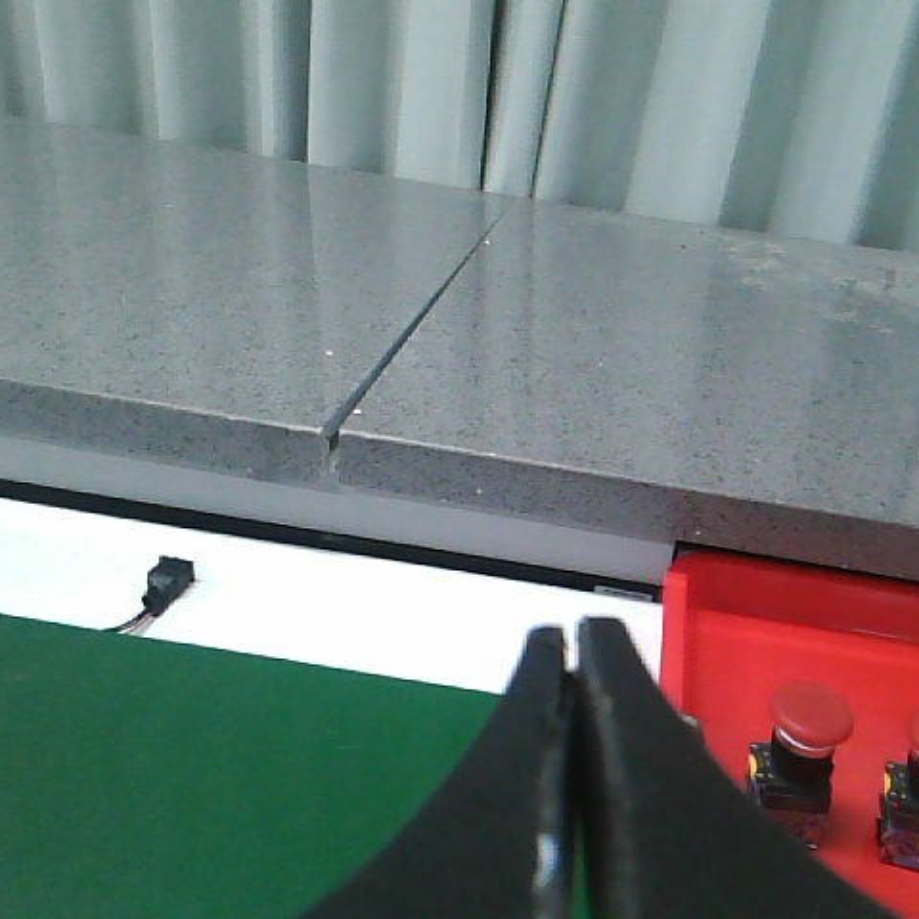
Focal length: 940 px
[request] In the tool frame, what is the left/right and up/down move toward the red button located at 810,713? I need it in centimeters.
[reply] Right by 10.8cm, down by 20.5cm
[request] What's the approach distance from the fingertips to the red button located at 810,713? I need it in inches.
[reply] 10.7in
